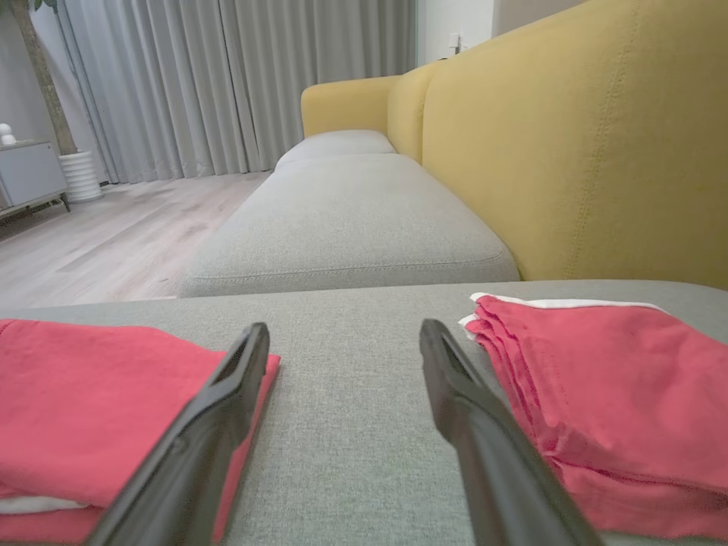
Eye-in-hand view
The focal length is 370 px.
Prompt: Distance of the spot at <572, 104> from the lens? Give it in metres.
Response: 0.509

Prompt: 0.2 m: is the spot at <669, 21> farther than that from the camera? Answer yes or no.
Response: yes

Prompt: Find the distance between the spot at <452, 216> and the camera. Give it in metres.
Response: 0.708

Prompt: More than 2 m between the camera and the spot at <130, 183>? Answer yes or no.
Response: yes

